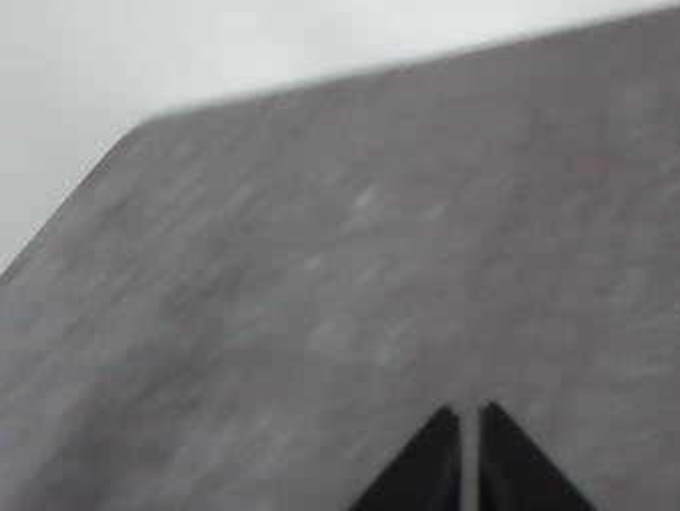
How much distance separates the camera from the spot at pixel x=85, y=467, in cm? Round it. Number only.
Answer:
66
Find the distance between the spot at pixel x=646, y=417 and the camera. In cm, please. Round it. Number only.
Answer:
44
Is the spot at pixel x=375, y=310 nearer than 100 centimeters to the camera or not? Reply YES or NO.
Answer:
YES.
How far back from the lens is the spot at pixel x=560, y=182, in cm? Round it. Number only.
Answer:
61
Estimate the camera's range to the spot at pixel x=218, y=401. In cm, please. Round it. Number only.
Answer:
64
